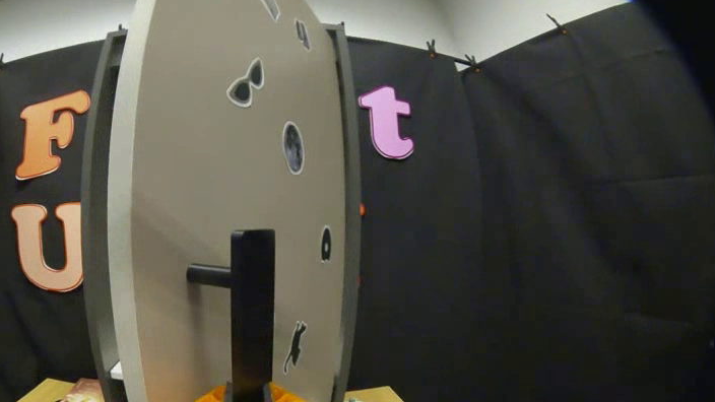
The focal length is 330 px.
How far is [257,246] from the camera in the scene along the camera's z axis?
0.12 metres

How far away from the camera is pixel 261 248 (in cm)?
12.6

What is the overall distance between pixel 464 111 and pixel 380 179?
0.35 m

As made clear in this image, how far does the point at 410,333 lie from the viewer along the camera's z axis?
67.3 centimetres

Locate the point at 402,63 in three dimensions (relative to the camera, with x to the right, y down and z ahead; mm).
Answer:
(136, -376, 737)

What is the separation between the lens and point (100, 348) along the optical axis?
0.579ft

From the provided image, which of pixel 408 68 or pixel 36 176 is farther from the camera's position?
pixel 408 68

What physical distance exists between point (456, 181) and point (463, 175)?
3.2cm

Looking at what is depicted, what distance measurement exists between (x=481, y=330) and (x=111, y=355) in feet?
2.73

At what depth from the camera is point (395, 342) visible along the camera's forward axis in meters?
0.66

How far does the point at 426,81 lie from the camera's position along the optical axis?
2.474 ft

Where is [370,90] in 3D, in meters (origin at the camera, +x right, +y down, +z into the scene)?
(0.043, -0.270, 0.682)

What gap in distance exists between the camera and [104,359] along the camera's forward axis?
0.582 ft

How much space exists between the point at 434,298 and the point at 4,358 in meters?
1.07

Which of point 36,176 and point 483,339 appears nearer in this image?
point 36,176

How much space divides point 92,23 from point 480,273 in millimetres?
1397

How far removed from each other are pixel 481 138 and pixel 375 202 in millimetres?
389

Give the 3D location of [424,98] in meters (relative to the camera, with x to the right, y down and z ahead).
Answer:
(0.173, -0.271, 0.740)

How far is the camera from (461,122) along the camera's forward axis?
30.78 inches

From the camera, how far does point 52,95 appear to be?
1.504 feet

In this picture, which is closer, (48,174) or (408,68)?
(48,174)
